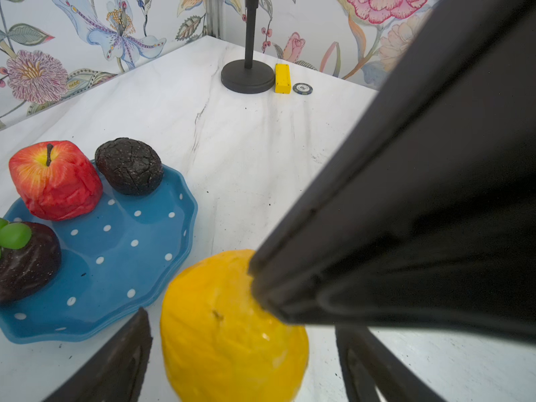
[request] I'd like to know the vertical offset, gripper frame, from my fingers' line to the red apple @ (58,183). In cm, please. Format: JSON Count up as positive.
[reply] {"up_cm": 0.6}
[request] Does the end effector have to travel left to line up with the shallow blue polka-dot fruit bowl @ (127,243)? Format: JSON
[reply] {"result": true}
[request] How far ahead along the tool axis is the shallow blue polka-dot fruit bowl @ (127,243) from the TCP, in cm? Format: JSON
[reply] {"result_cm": 12.4}
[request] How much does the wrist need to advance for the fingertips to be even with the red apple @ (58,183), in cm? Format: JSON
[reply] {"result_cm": 12.3}
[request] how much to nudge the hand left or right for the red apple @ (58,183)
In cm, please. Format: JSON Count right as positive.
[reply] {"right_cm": -16.7}
